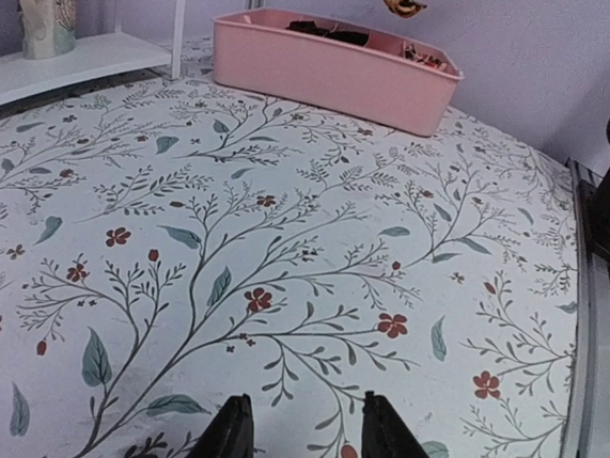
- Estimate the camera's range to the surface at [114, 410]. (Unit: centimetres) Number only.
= 12.6
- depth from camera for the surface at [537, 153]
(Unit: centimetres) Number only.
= 48.1
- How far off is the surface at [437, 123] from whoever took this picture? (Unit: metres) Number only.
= 0.396
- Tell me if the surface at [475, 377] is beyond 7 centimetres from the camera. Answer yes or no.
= yes
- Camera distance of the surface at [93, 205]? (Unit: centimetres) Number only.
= 21.9
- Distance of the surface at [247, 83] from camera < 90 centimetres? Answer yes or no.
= yes
